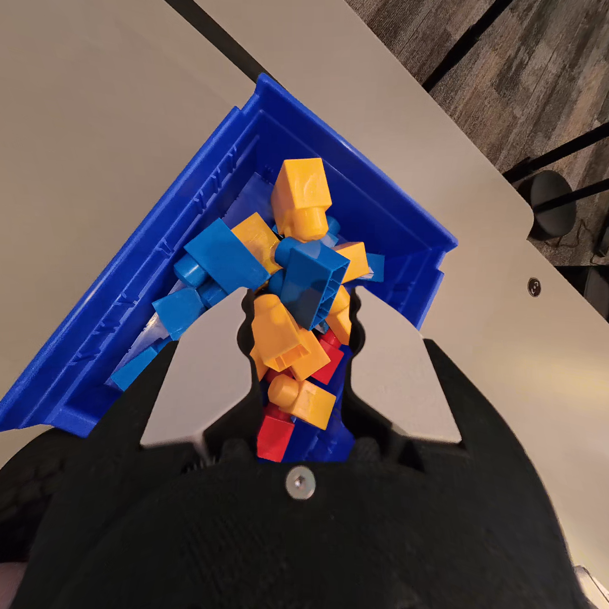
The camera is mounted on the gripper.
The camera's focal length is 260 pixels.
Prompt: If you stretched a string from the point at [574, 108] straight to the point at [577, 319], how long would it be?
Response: around 209.0 cm

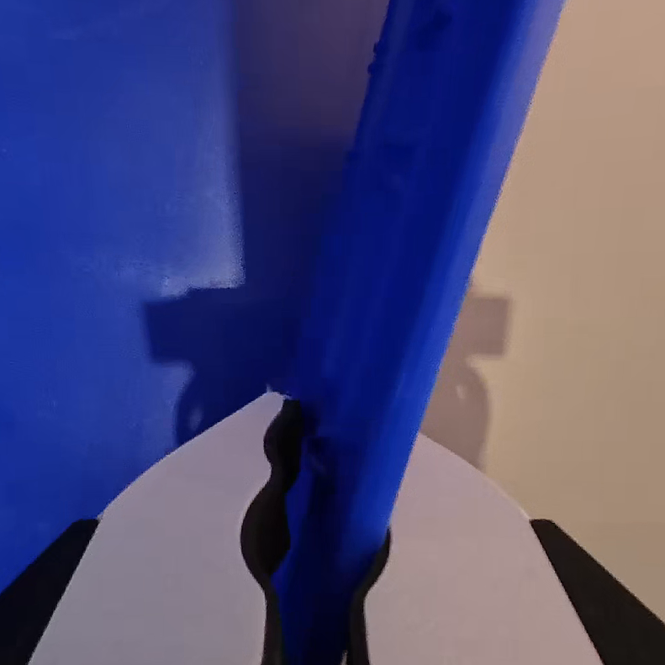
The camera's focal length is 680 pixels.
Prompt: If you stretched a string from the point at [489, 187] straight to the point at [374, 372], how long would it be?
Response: around 2.9 cm

